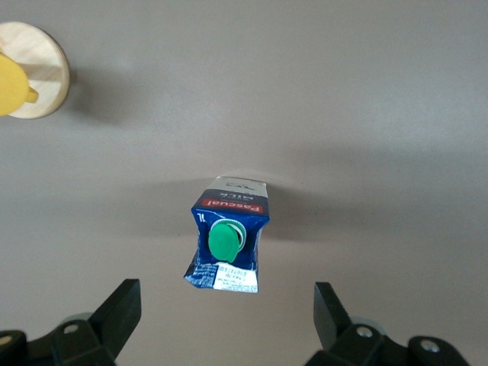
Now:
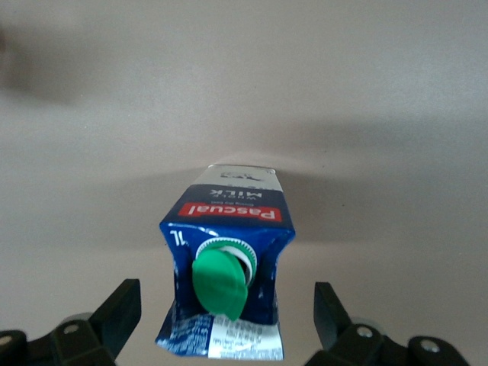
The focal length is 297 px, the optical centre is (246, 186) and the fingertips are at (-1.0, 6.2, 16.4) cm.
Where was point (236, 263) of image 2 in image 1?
[235, 232]
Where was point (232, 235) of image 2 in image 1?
[232, 218]
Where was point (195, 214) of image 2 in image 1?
[211, 205]
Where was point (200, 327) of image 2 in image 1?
[210, 272]
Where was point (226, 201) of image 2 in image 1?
[229, 200]
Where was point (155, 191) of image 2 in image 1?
[174, 193]
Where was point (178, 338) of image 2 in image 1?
[197, 275]
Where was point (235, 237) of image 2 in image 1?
[235, 219]
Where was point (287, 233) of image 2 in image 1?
[264, 219]
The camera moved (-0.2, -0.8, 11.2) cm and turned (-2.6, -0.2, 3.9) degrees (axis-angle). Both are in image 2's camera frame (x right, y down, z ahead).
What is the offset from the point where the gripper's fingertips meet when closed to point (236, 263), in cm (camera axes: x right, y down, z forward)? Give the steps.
Match in image 1: (235, 232)
Lens distortion: small
Corrected for the turn = (235, 232) rotated by (2.6, 0.2, -3.9) degrees = (239, 219)
Parallax in y = 219 - 263 = -44 px
Pixels from centre = 219 - 186 = 33 px
Depth = (focal length · move down - pixels from centre · move ahead) / parallax = (297 · (-0.8) - 33 · 11.2) / (-44) = (-237.6 - 369.6) / (-44) = -607.2 / (-44) = 13.8 cm
Right of the camera = (x - centre x) · depth / focal length = (236 - 246) · 13.8 / 297 = -0.5 cm
Down from the camera = (y - centre y) · depth / focal length = (263 - 186) · 13.8 / 297 = 3.6 cm
Offset = (right, down, depth) - fingertips = (-0.5, 3.6, 13.8) - (-1.0, 6.2, 16.4) = (0.5, -2.6, -2.6) cm
Would the fingertips close on that exact spot? no
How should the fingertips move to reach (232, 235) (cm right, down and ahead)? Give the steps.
Match in image 1: (232, 218)
Lens distortion: small
Corrected for the turn = (232, 218) rotated by (2.6, 0.2, -3.9) degrees = (235, 205)
Parallax in y = 205 - 235 = -30 px
Pixels from centre = 205 - 186 = 19 px
Depth = (focal length · move down - pixels from centre · move ahead) / parallax = (297 · (-0.8) - 19 · 11.2) / (-30) = (-237.6 - 212.8) / (-30) = -450.4 / (-30) = 15.0 cm
Right of the camera = (x - centre x) · depth / focal length = (232 - 246) · 15.0 / 297 = -0.7 cm
Down from the camera = (y - centre y) · depth / focal length = (235 - 186) · 15.0 / 297 = 2.5 cm
Offset = (right, down, depth) - fingertips = (-0.7, 2.5, 15.0) - (-1.0, 6.2, 16.4) = (0.3, -3.7, -1.4) cm
Would the fingertips close on that exact spot? no
